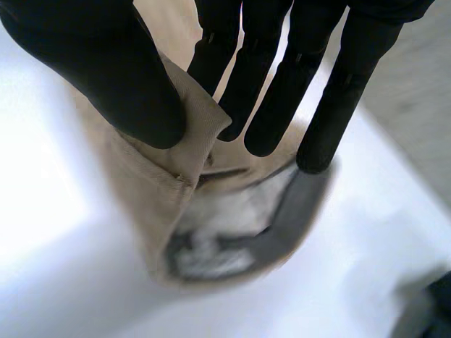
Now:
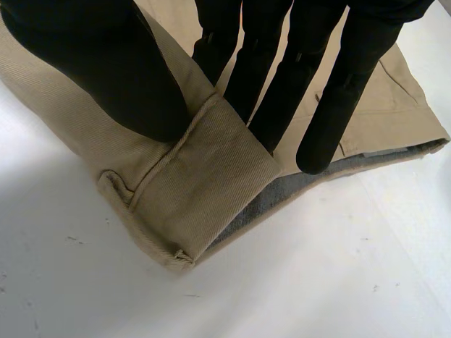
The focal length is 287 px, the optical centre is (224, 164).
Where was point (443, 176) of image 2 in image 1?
[346, 286]
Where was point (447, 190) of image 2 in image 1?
[349, 301]
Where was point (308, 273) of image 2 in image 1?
out of view
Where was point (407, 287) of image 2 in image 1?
out of view
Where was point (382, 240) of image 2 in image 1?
out of view
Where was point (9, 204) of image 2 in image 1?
out of view
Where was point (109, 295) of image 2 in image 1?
out of view
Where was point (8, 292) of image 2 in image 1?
out of view
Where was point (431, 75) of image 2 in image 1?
[346, 180]
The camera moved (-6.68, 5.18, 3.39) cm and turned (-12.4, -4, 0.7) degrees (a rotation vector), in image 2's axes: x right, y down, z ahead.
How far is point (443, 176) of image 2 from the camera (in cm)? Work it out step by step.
In image 1: (346, 286)
Lens distortion: small
With the camera's turn undone = (346, 286) rotated by (12.4, 4, -0.7) degrees = (363, 219)
Shift in x = 363 − 443 = -80 px
Pixels from centre = 363 − 224 = 139 px
Depth = (focal length × move right − pixels from centre × move ahead) / shift = (287 × (-6.68) − 139 × 3.39) / (-80) = (-1917.16 − 471.21) / (-80) = -2388.37 / (-80) = 29.9 cm
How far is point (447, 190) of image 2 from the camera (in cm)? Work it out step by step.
In image 1: (349, 301)
Lens distortion: small
With the camera's turn undone = (349, 301) rotated by (12.4, 4, -0.7) degrees = (364, 232)
Shift in x = 364 − 447 = -83 px
Pixels from centre = 364 − 224 = 140 px
Depth = (focal length × move right − pixels from centre × move ahead) / shift = (287 × (-6.68) − 140 × 3.39) / (-83) = (-1917.16 − 474.6) / (-83) = -2391.76 / (-83) = 28.8 cm
